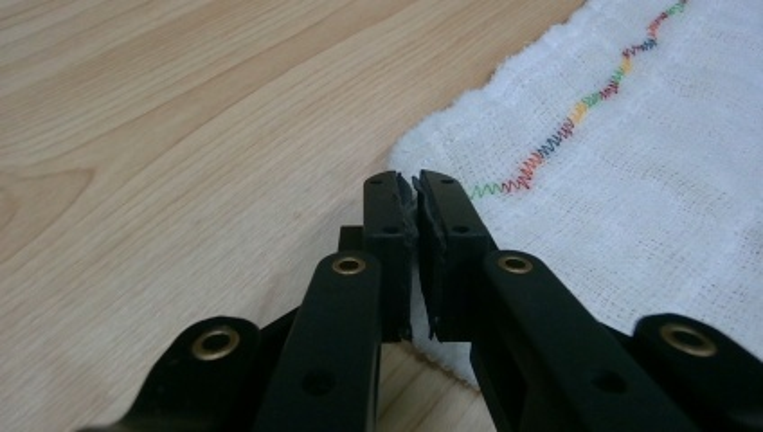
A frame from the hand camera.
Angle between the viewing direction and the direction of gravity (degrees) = 26
